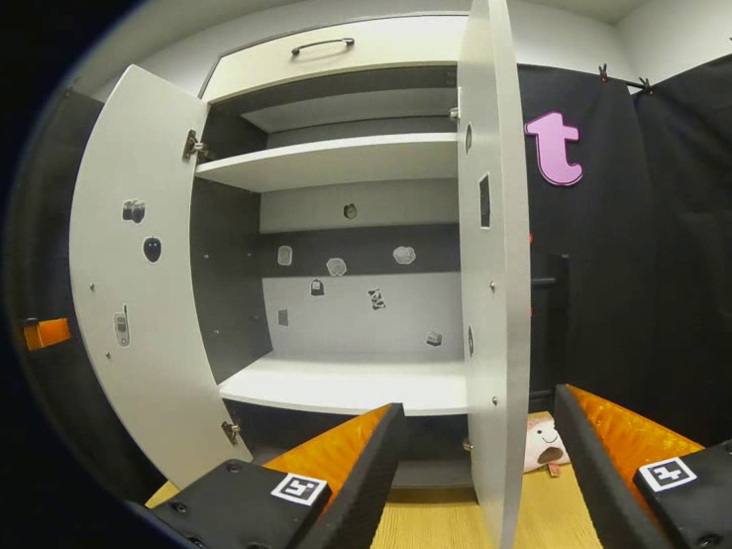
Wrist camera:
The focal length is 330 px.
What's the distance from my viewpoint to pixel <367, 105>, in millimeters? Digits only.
532
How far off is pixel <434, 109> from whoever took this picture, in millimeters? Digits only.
541
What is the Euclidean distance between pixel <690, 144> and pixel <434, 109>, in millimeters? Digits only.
818
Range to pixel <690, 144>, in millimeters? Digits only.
489
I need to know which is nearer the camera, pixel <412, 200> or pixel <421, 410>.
pixel <421, 410>
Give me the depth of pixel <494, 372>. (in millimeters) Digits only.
189
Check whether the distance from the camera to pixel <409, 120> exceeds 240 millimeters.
yes
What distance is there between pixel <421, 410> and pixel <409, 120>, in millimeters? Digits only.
620
